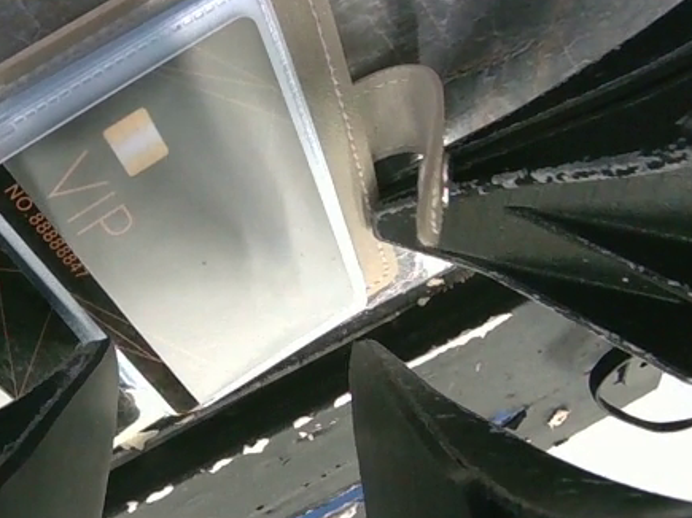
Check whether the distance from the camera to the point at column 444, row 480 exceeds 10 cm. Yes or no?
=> no
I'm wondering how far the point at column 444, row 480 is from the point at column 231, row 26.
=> about 8.2 cm
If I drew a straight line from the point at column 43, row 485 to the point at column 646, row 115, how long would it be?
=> about 10.7 cm
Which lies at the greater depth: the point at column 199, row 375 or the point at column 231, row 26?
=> the point at column 199, row 375
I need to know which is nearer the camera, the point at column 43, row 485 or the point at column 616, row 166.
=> the point at column 43, row 485
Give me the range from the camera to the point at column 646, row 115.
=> about 11.9 cm
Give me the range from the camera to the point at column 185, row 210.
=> about 13.4 cm
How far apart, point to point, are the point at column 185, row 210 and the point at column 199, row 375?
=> about 5.0 cm
